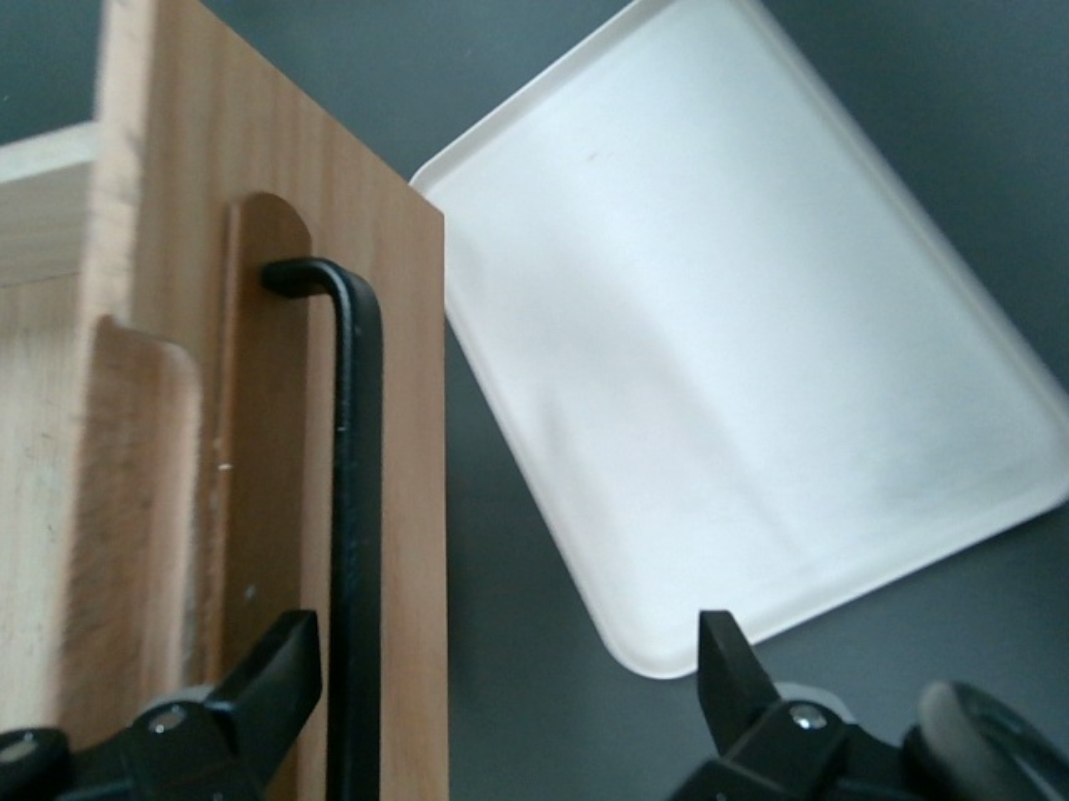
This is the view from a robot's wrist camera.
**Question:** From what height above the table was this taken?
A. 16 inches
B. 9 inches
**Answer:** A

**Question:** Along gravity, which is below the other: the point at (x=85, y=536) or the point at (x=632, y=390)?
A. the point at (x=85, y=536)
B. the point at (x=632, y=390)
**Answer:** B

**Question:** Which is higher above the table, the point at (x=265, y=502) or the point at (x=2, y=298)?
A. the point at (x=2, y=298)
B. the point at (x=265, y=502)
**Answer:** B

